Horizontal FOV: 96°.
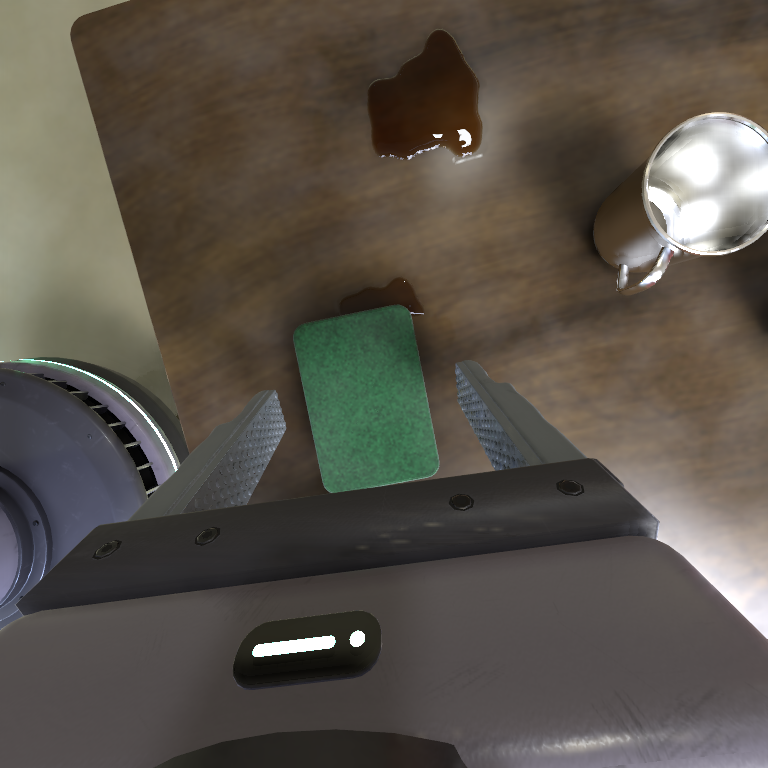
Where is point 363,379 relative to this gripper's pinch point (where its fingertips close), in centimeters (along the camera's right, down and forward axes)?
(-0.2, -0.9, -0.1)

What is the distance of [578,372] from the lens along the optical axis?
0.695 feet

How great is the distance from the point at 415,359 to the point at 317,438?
6.8cm

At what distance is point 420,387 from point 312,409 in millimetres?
59

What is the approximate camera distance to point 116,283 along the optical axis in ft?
2.159

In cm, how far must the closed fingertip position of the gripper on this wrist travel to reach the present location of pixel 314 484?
7.6

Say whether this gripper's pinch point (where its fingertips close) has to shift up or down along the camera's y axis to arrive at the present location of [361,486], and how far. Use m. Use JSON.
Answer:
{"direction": "down", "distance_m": 0.049}

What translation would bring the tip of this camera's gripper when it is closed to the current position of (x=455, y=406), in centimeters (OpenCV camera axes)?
(5.3, 0.7, 3.0)

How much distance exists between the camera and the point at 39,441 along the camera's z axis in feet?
1.300

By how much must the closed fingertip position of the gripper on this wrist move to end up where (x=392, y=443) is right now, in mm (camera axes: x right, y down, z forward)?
(13, 25, 0)

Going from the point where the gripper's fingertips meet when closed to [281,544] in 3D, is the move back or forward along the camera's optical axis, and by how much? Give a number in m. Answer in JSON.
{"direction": "back", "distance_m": 0.122}

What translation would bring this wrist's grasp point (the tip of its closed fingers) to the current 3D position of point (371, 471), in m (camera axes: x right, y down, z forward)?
(0.002, 0.041, 0.001)

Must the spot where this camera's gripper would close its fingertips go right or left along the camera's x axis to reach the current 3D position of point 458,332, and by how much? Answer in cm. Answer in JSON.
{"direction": "right", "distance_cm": 5.4}

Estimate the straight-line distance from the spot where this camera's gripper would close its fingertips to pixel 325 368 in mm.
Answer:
27

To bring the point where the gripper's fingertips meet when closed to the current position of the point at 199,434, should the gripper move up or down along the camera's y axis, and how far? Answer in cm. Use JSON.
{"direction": "down", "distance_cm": 2.6}

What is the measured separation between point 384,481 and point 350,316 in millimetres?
90

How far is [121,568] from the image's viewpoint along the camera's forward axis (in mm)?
64

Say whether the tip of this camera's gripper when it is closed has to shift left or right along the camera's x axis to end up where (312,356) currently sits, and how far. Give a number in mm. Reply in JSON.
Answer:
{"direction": "left", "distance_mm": 30}

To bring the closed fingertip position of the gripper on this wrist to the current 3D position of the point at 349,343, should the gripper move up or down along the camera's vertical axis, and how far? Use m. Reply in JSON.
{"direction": "up", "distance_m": 0.028}

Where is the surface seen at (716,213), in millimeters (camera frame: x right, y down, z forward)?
(172, -88, 179)
